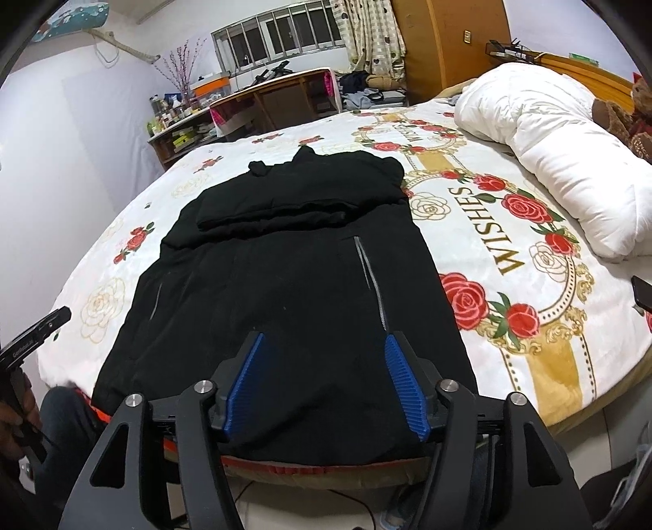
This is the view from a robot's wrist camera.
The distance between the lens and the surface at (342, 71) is 59.5 inches.
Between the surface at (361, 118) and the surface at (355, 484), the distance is 51.3 inches.
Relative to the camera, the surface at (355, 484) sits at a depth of 7.7 inches.
